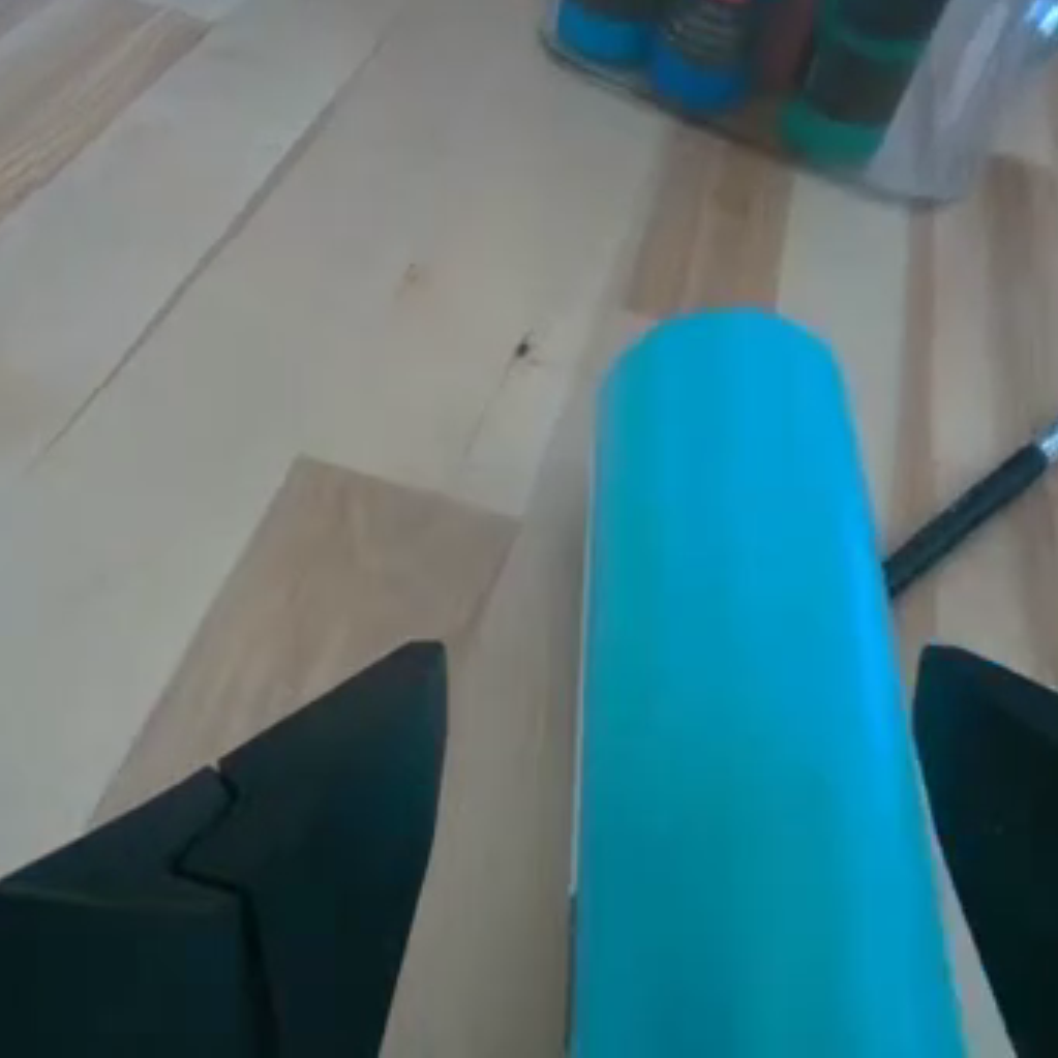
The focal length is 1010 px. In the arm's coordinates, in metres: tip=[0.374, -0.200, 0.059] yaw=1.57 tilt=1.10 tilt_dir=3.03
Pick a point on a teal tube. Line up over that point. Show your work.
Teal tube: at (758, 919)
Spot straight below the gripper: (624, 796)
Offset right in the image ≈ 0.014 m
Offset up in the image ≈ -0.017 m
Image right, in the arm's axes = (cos(yaw), sin(yaw)) = (cos(1.57), sin(1.57)) = (0.001, 1.000)
Image up, in the arm's axes = (-sin(yaw), cos(yaw)) = (-1.000, 0.001)
Move = offset right × image right + offset up × image up = 0.014 × (0.001, 1.000) + (-0.017) × (-1.000, 0.001) = (0.017, 0.014) m
Target = tip + move = (0.374, -0.200) + (0.017, 0.014) = (0.391, -0.186) m
Length of the move = √(0.017² + 0.014²) = 0.022 m
Lined up to begin with (within 0.02 m)? 0.022 ≥ 0.02, so no
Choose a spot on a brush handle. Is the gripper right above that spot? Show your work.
Brush handle: at (916, 556)
Spot straight below the gripper: (624, 796)
Offset right in the image ≈ 0.073 m
Offset up in the image ≈ 0.077 m
Image right, in the arm's axes = (cos(yaw), sin(yaw)) = (cos(1.57), sin(1.57)) = (0.001, 1.000)
Image up, in the arm's axes = (-sin(yaw), cos(yaw)) = (-1.000, 0.001)
Move = offset right × image right + offset up × image up = 0.073 × (0.001, 1.000) + 0.077 × (-1.000, 0.001) = (-0.077, 0.073) m
Target = tip + move = (0.374, -0.200) + (-0.077, 0.073) = (0.297, -0.127) m
Length of the move = √((-0.077)² + 0.073²) = 0.106 m
Lined up (within 0.02 m)? 0.106 ≥ 0.02, so no
